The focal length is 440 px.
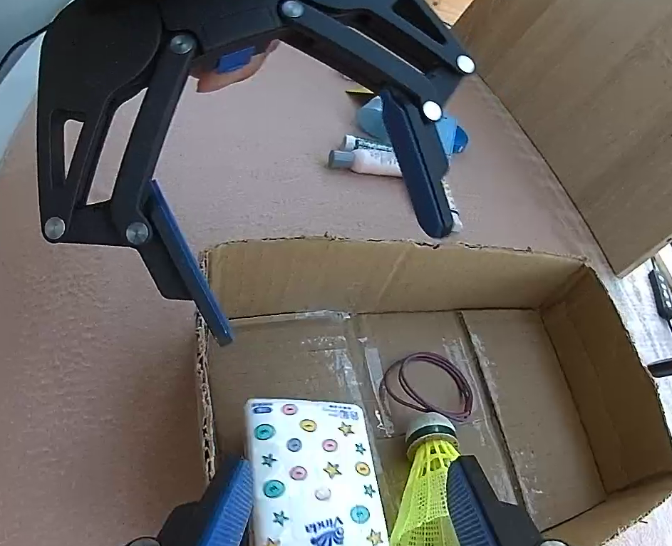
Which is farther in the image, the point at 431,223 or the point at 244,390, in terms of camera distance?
the point at 244,390

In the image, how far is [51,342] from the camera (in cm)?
20.3

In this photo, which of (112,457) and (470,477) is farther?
(112,457)

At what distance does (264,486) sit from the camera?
15.1cm

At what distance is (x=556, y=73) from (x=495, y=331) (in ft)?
1.397

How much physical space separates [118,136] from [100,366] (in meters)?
0.203

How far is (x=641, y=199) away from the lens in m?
0.384

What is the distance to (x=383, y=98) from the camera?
0.140 meters

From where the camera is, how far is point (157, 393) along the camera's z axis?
20.5 centimetres

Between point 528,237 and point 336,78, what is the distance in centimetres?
27.1

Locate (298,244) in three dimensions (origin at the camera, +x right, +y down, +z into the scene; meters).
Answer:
(-0.017, -0.013, 0.203)

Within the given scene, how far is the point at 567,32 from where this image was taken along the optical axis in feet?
1.582

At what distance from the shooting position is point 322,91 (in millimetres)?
436

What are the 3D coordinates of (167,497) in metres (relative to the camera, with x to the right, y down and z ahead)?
(-0.080, 0.101, 0.174)

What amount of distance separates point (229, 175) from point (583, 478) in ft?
1.080

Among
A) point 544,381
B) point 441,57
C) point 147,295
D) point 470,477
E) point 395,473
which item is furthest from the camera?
point 544,381

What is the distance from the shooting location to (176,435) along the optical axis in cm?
19.4

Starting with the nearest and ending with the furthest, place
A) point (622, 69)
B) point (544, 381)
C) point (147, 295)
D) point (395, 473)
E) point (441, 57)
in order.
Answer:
point (441, 57) < point (395, 473) < point (147, 295) < point (544, 381) < point (622, 69)

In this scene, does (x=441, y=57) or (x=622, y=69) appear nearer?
(x=441, y=57)

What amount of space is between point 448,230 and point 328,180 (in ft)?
0.664

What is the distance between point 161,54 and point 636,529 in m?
0.380

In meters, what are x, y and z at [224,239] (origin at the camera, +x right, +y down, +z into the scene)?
(-0.072, -0.023, 0.278)

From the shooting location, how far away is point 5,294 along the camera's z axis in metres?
0.210
